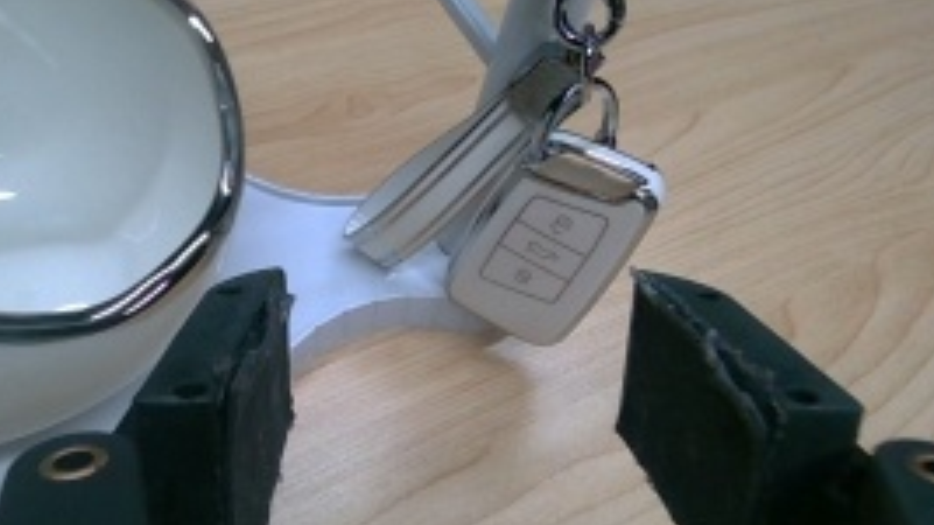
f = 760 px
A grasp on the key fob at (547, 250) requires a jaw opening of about 3 centimeters.
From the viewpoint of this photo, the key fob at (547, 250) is 20 centimeters away.
